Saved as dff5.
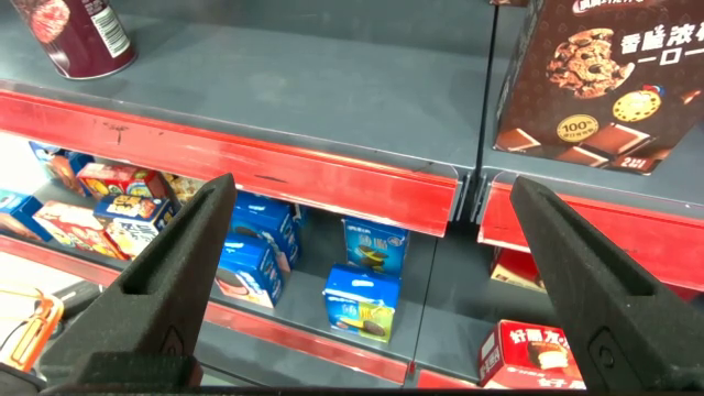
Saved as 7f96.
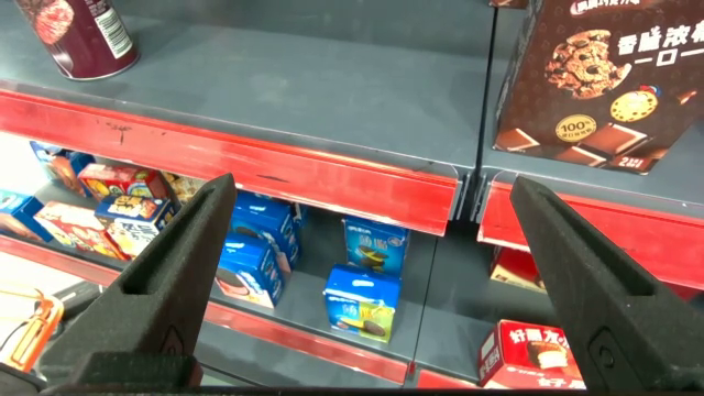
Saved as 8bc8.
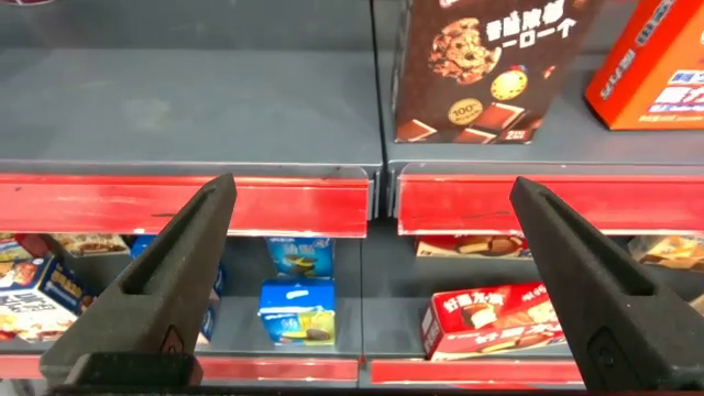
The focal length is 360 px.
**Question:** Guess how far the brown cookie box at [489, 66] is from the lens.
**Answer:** About 8in.

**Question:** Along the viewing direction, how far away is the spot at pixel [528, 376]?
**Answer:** About 21in.

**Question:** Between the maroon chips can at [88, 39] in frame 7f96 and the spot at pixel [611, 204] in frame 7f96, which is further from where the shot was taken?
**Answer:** The maroon chips can at [88, 39] in frame 7f96.

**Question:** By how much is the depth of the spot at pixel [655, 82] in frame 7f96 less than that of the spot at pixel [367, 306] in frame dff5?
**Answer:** 12in.

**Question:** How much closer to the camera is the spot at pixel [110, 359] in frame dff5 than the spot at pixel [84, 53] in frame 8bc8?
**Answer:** 10in.

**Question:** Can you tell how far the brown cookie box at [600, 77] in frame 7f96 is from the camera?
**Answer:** About 7in.

